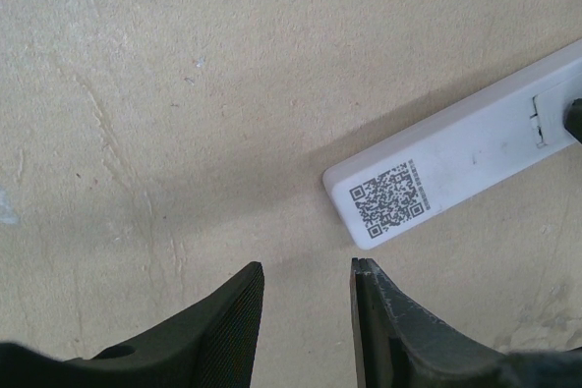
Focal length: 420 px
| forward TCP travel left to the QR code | 3.4 cm |
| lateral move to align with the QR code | 3.1 cm right |
